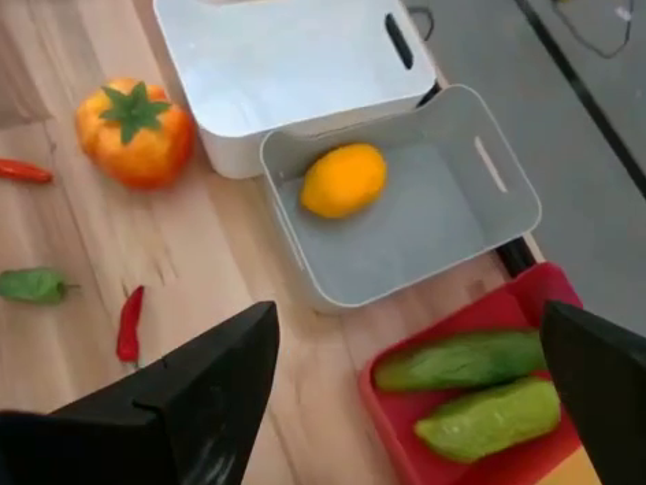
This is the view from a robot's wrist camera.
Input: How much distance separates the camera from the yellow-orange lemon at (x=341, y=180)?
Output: 0.352 m
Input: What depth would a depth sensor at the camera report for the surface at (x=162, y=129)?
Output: 0.330 m
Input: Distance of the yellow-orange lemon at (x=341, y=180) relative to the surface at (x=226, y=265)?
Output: 0.114 m
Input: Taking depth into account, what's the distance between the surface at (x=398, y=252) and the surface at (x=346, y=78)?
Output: 0.184 m
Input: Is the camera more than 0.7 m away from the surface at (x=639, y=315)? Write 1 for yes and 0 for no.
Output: 1
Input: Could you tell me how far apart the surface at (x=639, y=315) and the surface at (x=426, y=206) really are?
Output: 1.406 m
